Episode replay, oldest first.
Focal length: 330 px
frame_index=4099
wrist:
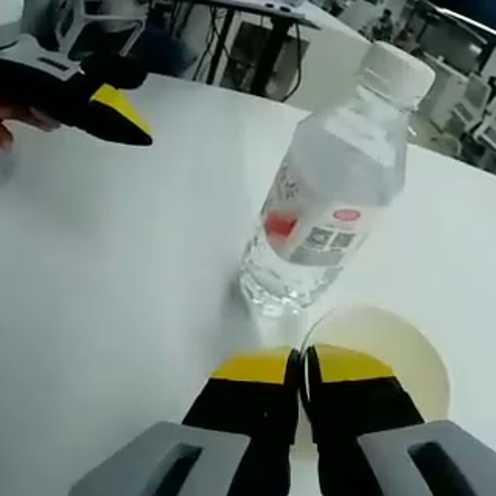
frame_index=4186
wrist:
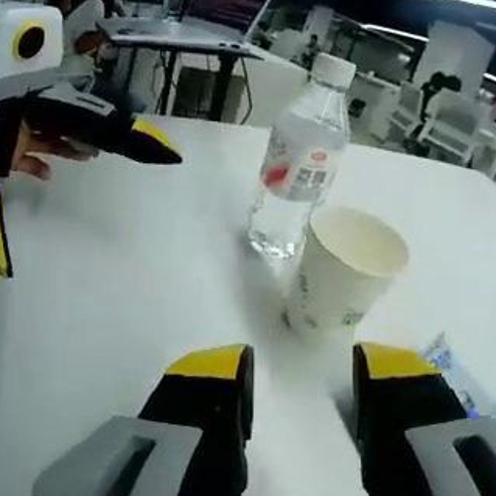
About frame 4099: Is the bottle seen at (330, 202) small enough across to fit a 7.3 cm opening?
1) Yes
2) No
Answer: 1) Yes
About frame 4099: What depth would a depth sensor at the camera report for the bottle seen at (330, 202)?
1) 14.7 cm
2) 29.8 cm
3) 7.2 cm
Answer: 1) 14.7 cm
